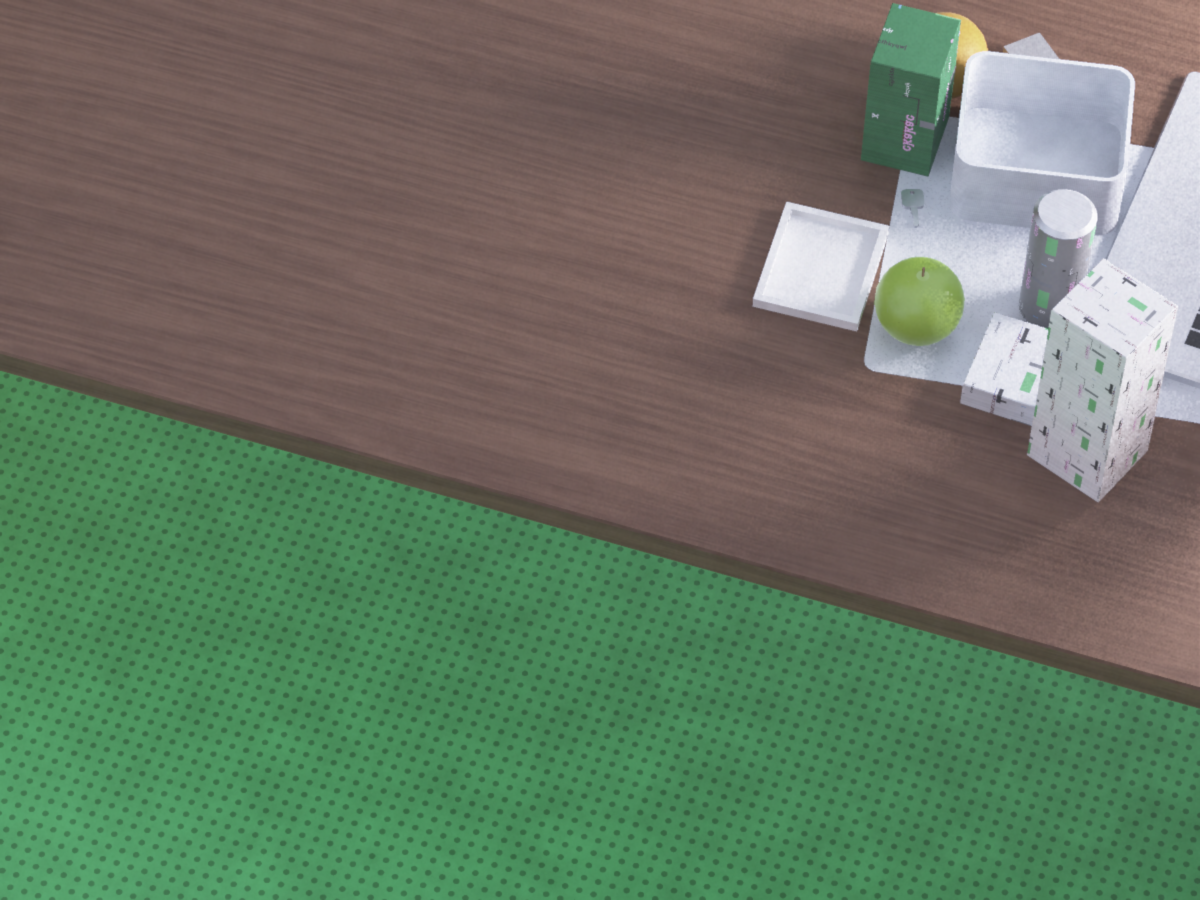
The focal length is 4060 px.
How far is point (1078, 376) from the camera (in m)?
3.260
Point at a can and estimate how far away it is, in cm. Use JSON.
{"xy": [1056, 252], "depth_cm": 337.1}
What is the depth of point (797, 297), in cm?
347.7
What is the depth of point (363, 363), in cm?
343.5
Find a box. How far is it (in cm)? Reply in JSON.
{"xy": [1006, 369], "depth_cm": 340.4}
